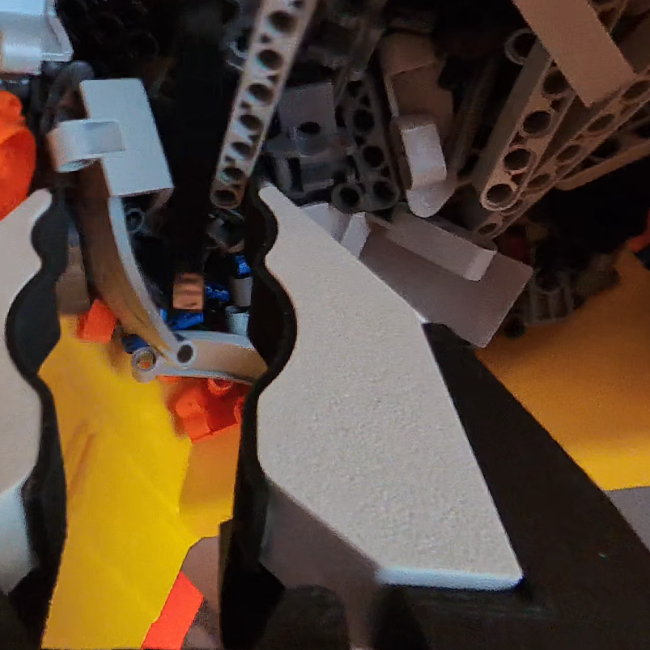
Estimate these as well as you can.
nearer item, the spot at pixel (65, 602) vs the spot at pixel (633, 317): spot at pixel (65, 602)
the spot at pixel (371, 541) camera range (m): 0.07
the spot at pixel (212, 315) depth (m): 0.18
the spot at pixel (575, 440) depth from viewpoint (m): 0.17
